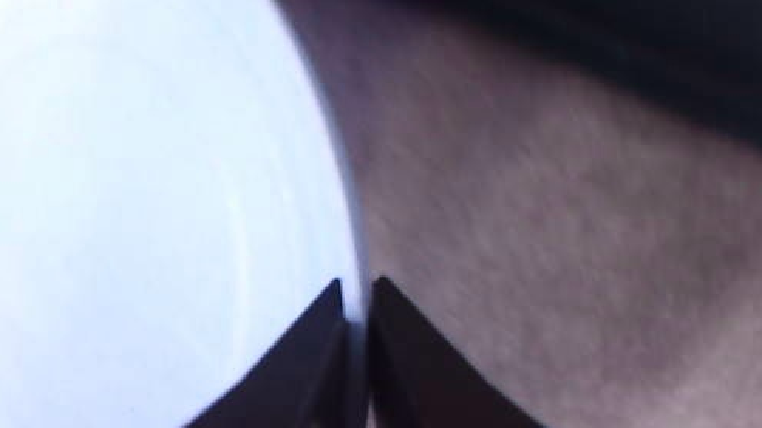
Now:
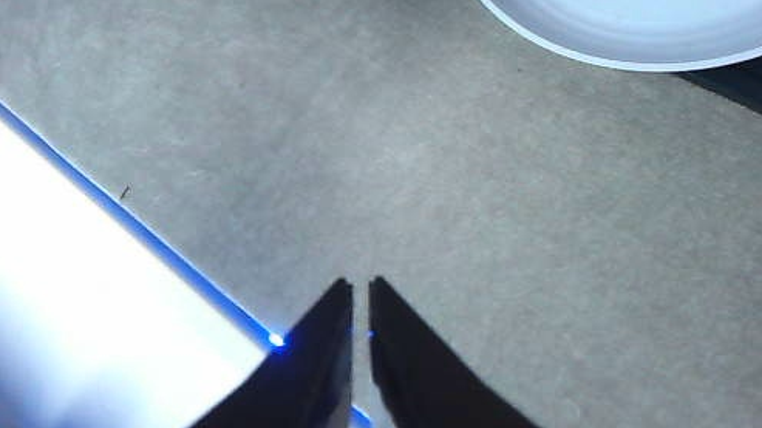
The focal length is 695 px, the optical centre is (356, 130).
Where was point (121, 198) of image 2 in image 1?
hidden
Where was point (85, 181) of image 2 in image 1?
out of view
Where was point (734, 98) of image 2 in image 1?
out of view
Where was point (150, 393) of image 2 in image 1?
out of view
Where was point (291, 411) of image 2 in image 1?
on the gripper
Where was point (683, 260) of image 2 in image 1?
out of view
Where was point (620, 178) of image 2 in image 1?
[693, 329]
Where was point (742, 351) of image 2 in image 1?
out of view
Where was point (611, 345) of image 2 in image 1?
out of view
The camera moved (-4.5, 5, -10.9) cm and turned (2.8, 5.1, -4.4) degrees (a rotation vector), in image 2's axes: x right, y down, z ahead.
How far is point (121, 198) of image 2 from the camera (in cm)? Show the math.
Same point in image 1: hidden, so can't triangulate
Depth by eye ≈ 41.4 cm
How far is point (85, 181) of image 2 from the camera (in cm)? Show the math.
Same point in image 1: out of view, so can't triangulate
Depth by eye ≈ 42.8 cm
